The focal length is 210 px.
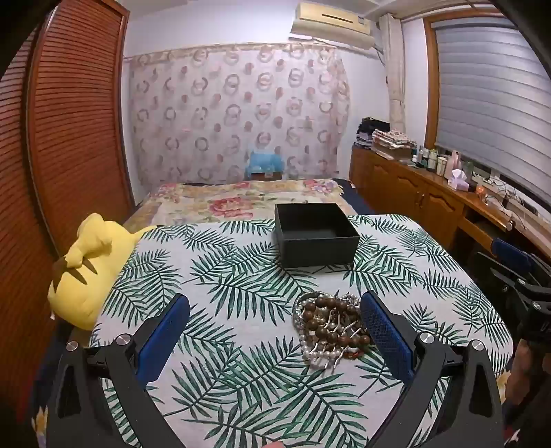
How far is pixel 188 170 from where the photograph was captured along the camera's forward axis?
202.4cm

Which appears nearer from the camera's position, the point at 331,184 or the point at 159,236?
the point at 159,236

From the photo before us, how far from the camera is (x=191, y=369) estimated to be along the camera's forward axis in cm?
19.3

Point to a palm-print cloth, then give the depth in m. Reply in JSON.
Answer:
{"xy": [241, 379], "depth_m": 0.189}

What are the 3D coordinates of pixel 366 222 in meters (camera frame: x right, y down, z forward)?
(0.220, -0.029, 0.481)

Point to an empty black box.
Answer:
[315,238]

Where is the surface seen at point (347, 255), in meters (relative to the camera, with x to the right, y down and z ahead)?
(0.122, 0.035, 0.343)

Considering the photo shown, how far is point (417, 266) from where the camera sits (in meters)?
0.34

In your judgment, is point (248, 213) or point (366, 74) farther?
point (366, 74)

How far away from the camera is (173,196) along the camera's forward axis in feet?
4.21

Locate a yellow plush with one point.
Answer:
[83, 272]

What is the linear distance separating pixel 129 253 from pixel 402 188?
1.80 metres

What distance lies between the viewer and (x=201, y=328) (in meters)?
0.24

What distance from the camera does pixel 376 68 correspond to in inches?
65.22

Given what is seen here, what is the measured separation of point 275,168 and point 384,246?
182.7 centimetres

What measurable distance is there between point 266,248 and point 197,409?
0.959 feet

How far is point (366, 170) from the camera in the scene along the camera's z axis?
1969 mm

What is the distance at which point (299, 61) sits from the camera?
160.2 cm

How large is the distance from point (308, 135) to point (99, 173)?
1.91 m

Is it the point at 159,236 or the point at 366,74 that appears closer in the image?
the point at 159,236
